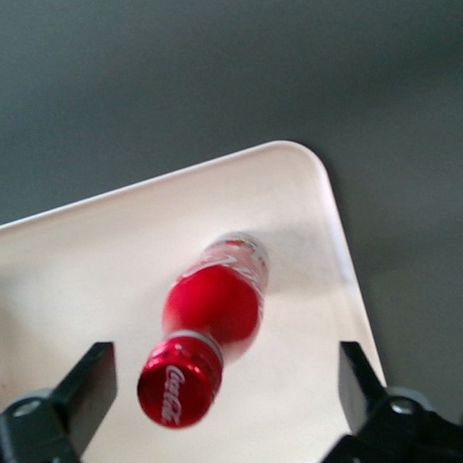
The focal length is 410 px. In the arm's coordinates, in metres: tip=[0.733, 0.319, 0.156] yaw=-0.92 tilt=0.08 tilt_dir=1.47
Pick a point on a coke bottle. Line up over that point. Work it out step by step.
Coke bottle: at (207, 327)
Spot straight below the gripper: (222, 351)
Offset right in the image ≈ -0.008 m
Offset up in the image ≈ 0.004 m
Image right, in the arm's axes = (cos(yaw), sin(yaw)) = (cos(-0.92), sin(-0.92)) = (0.606, -0.796)
Image up, in the arm's axes = (-sin(yaw), cos(yaw)) = (0.796, 0.606)
Move = offset right × image right + offset up × image up = -0.008 × (0.606, -0.796) + 0.004 × (0.796, 0.606) = (-0.002, 0.009) m
New position = tip + move = (0.733, 0.319) + (-0.002, 0.009) = (0.731, 0.328) m
Distance to move = √((-0.002)² + 0.009²) = 0.009 m
Lined up to begin with (within 0.02 m)? 0.009 < 0.02, so yes
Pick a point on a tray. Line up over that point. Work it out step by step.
Tray: at (95, 264)
Spot straight below the gripper: (222, 351)
Offset right in the image ≈ -0.122 m
Offset up in the image ≈ 0.000 m
Image right, in the arm's axes = (cos(yaw), sin(yaw)) = (cos(-0.92), sin(-0.92)) = (0.606, -0.796)
Image up, in the arm's axes = (-sin(yaw), cos(yaw)) = (0.796, 0.606)
Move = offset right × image right + offset up × image up = -0.122 × (0.606, -0.796) + 0.000 × (0.796, 0.606) = (-0.074, 0.097) m
New position = tip + move = (0.733, 0.319) + (-0.074, 0.097) = (0.659, 0.416) m
Distance to move = √((-0.074)² + 0.097²) = 0.122 m
Lined up to begin with (within 0.02 m)? 0.122 ≥ 0.02, so no
